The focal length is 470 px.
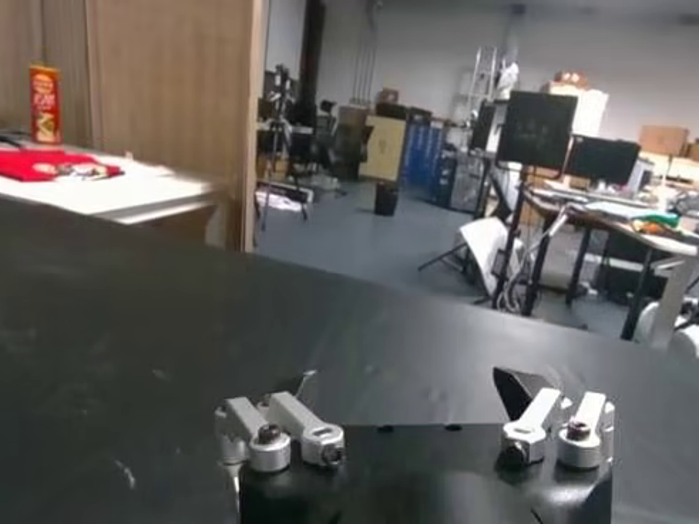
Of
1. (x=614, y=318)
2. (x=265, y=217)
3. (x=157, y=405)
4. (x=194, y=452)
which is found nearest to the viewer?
(x=194, y=452)

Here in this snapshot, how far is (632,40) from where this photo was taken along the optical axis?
6121 mm

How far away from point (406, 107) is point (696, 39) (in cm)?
399.1

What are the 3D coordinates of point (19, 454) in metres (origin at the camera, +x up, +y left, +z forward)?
(-0.110, 0.187, 0.278)

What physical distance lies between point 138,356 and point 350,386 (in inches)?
6.82

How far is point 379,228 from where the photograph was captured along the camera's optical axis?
4.594 meters

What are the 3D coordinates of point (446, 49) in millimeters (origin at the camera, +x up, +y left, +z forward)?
(3081, -1408, 6728)

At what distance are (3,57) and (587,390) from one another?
83.28 inches

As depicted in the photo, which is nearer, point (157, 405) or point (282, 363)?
point (157, 405)

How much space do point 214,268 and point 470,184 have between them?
5.958m

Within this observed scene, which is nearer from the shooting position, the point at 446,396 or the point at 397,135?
the point at 446,396

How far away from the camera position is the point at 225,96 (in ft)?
4.945

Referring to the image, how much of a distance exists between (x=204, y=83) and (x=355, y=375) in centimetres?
135.4

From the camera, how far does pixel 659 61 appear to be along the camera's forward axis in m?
6.091

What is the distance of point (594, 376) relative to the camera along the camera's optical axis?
1.483 feet

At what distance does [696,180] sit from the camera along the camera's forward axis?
18.338 feet

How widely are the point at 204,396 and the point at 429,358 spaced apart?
208mm

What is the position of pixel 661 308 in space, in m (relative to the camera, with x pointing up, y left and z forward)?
(-0.152, -1.027, 1.458)

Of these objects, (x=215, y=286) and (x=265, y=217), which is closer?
(x=215, y=286)

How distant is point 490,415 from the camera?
14.55 inches

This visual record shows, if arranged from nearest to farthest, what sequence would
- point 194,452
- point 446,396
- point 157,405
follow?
1. point 194,452
2. point 157,405
3. point 446,396

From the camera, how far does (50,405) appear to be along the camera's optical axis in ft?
1.059

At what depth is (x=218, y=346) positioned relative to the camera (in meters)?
0.423
